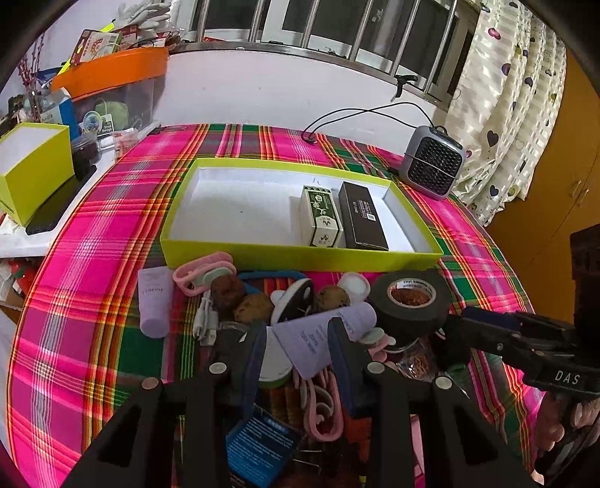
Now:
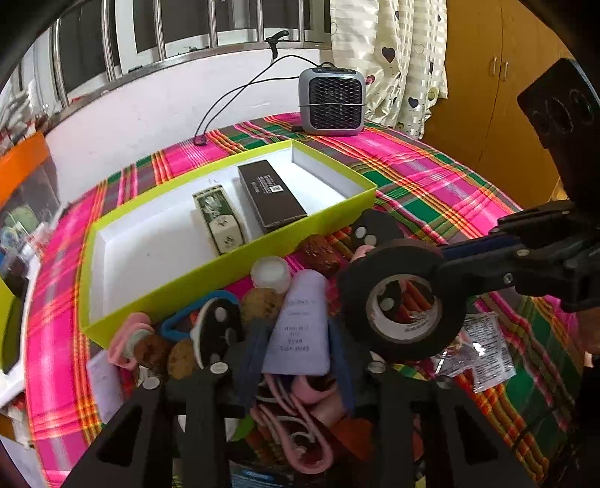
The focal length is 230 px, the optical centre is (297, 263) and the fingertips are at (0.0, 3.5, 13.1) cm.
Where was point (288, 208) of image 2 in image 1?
[376, 238]
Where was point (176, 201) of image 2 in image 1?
[279, 181]
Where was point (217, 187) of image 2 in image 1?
[326, 190]
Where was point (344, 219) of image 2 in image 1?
[410, 267]
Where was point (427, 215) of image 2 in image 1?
[467, 294]
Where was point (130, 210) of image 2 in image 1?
[235, 166]
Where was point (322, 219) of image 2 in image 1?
[398, 259]
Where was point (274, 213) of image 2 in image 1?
[365, 236]
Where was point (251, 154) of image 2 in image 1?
[354, 176]
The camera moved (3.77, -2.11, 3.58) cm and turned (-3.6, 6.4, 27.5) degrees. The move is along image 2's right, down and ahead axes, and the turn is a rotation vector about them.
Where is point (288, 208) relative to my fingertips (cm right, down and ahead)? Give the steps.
Match in image 1: (376, 238)
Lens distortion: too large to triangulate
Estimated depth ~ 18.3 cm
Right of the camera = (x - centre x) * depth / focal length = (288 - 297) * 18.3 / 230 = -0.7 cm
Down from the camera = (y - centre y) * depth / focal length = (208 - 263) * 18.3 / 230 = -4.4 cm
From the fingertips = (right, down, depth) - fingertips = (-0.7, -4.4, 18.3) - (0.0, 3.5, 13.1) = (-0.7, -7.9, 5.2) cm
Would closing now pinch that exact spot? no
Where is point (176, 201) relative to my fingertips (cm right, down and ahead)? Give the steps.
Match in image 1: (279, 181)
Lens distortion: too large to triangulate
Estimated depth ~ 23.9 cm
Right of the camera ~ -14.3 cm
Down from the camera ~ -7.3 cm
From the fingertips = (right, down, depth) - fingertips = (-14.3, -7.3, 23.9) - (0.0, 3.5, 13.1) = (-14.3, -10.8, 10.8) cm
Would closing now pinch that exact spot? no
